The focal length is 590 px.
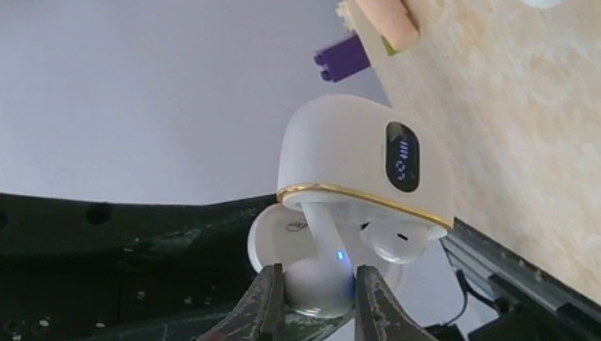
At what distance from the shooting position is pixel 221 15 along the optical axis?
782 millimetres

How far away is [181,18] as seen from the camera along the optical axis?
2.559ft

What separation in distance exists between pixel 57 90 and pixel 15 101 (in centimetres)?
5.5

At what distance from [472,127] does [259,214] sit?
36.9 cm

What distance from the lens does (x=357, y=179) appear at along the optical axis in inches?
5.48

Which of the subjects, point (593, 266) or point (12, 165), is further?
point (12, 165)

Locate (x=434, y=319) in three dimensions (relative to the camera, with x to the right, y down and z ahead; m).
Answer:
(0.200, 0.223, 0.861)

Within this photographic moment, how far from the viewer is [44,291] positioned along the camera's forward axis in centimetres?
19.8

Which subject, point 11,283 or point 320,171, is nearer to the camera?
point 320,171

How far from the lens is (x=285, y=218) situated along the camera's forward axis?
0.151 meters

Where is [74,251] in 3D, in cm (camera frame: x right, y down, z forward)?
(-7.1, 2.6, 19.0)

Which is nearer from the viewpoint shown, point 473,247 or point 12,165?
point 473,247

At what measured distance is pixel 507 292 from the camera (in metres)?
0.579

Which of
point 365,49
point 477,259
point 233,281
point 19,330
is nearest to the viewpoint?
point 19,330

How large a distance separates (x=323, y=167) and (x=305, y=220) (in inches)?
0.64

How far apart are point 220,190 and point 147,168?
0.099 m

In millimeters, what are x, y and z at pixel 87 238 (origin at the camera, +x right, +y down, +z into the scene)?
(-67, 22, 191)

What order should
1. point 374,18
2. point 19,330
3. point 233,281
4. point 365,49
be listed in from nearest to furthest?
1. point 19,330
2. point 233,281
3. point 374,18
4. point 365,49

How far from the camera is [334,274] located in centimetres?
13.8

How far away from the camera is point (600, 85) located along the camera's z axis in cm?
27.1

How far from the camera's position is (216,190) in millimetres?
812

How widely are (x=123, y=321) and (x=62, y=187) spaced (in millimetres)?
645

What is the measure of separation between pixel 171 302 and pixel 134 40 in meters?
0.626
